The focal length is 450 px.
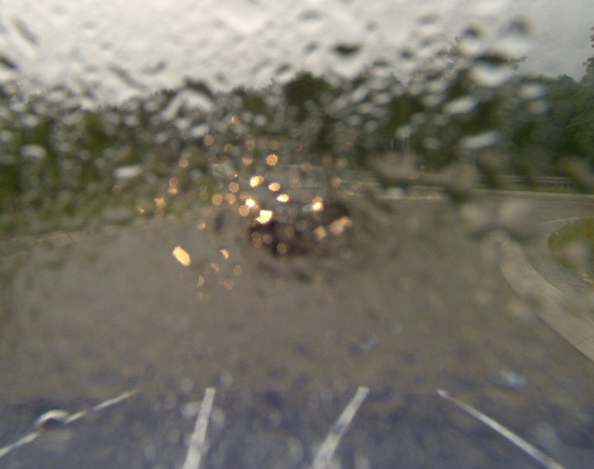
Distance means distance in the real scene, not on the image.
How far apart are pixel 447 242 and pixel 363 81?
39.1 m

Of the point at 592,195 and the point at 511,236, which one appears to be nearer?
the point at 511,236

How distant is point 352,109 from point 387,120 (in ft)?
14.7

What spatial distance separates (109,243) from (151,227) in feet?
5.15

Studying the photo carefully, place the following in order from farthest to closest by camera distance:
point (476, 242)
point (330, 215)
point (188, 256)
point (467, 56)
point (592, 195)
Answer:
point (467, 56) > point (592, 195) > point (476, 242) > point (330, 215) > point (188, 256)

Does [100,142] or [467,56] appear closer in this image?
[100,142]

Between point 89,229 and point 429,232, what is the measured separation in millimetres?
7551

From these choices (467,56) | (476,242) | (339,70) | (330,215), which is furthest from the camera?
(339,70)

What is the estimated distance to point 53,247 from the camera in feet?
24.6

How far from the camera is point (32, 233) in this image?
8.40 meters

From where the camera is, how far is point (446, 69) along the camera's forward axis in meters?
42.0

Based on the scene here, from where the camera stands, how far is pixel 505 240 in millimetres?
10416

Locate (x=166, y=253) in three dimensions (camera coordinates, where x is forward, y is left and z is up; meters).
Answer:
(7.85, 2.34, -0.35)

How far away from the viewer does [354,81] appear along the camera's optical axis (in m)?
49.6

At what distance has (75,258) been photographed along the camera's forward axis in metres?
7.24

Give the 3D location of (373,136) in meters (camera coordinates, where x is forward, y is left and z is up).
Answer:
(47.11, -7.24, 10.06)

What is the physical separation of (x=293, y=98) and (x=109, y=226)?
45.8 metres

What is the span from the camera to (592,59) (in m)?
33.8

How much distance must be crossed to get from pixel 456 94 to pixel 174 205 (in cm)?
3392

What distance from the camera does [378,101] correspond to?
4791cm

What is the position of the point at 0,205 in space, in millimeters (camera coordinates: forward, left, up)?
(14080, 10281, 887)

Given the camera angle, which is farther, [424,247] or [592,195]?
[592,195]

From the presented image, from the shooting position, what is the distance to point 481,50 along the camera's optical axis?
36.2m
